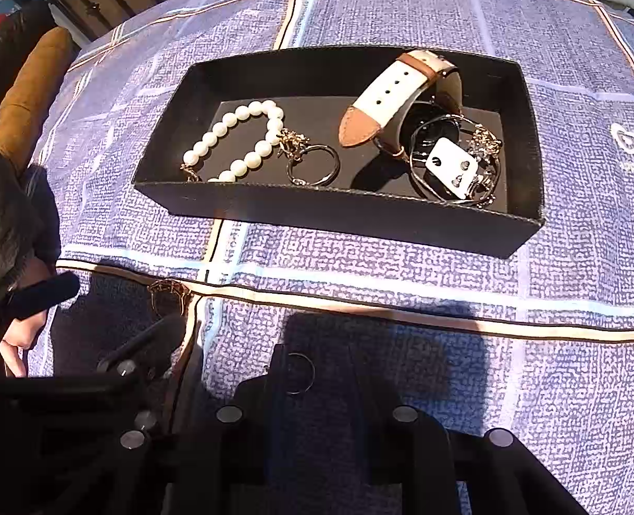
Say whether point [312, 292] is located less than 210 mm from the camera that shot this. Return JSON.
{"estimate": true}
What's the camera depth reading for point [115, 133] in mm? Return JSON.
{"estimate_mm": 236}
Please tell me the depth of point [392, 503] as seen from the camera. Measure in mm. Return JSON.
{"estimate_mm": 110}
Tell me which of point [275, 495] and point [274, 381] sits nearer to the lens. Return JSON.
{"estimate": "point [274, 381]"}
